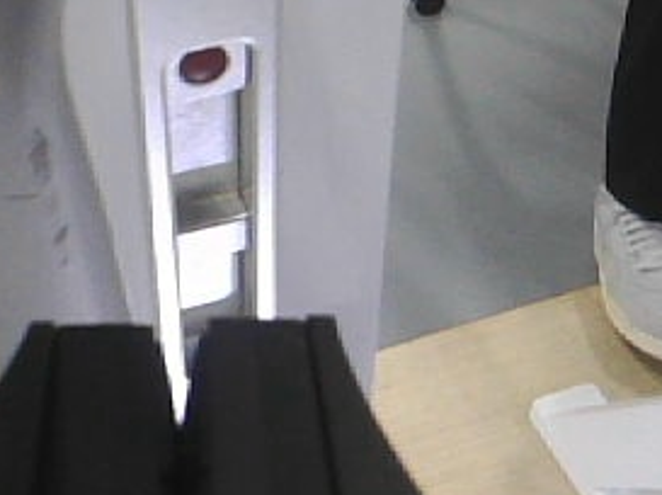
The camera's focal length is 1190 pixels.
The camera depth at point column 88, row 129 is 19.6 cm.
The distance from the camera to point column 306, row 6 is 19.7 cm.
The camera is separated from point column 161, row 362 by 11.0 cm.
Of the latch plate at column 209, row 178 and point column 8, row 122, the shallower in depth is point column 8, row 122.
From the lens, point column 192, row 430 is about 9.8 cm away.
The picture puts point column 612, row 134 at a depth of 138.2 cm.
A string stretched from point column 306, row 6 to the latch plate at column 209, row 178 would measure 3.8 cm.
